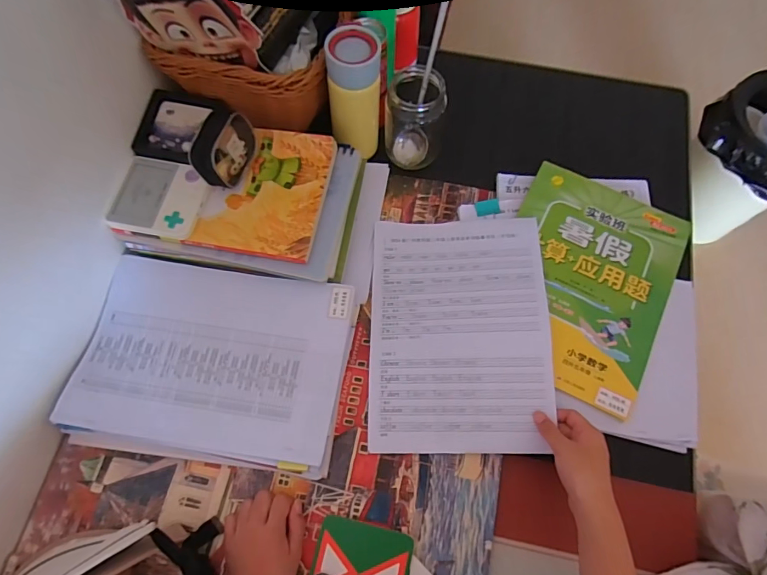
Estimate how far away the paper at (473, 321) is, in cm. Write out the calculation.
Endpoints: (461, 221), (461, 453)
Actual span ≈ 28.0 cm
Span in the image = 453 − 221 = 232 px
Focal length ≈ 430 px
Depth = focal length × actual span ÷ span in the image = 430 × 28.0 ÷ 232 = 51.9 cm
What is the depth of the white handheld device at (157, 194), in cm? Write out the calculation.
Endpoints: (117, 191), (201, 206)
Actual span ≈ 10.3 cm
Span in the image = √((201 − 117)² + (206 − 191)²) = 85 px
Depth = focal length × actual span ÷ span in the image = 430 × 10.3 ÷ 85 = 52.1 cm
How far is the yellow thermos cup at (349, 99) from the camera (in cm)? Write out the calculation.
Endpoints: (361, 25), (361, 157)
Actual span ≈ 16.8 cm
Span in the image = 157 − 25 = 132 px
Depth = focal length × actual span ÷ span in the image = 430 × 16.8 ÷ 132 = 54.7 cm
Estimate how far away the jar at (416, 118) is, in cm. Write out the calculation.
Endpoints: (420, 64), (411, 170)
Actual span ≈ 14.3 cm
Span in the image = √((420 − 411)² + (170 − 64)²) = 106 px
Depth = focal length × actual span ÷ span in the image = 430 × 14.3 ÷ 106 = 58.0 cm
